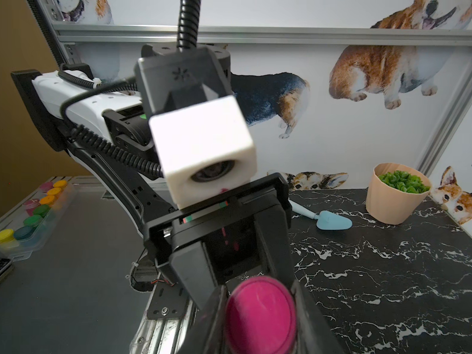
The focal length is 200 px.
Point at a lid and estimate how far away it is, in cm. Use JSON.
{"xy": [261, 313], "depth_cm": 8.0}
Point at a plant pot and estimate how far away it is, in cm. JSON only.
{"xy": [391, 205], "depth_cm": 51.1}
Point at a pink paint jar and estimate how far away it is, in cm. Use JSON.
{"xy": [31, 203], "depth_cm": 55.1}
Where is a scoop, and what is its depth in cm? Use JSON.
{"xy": [331, 222], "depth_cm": 54.4}
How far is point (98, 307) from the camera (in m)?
0.391
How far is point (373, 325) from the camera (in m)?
0.374
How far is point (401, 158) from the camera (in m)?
0.670
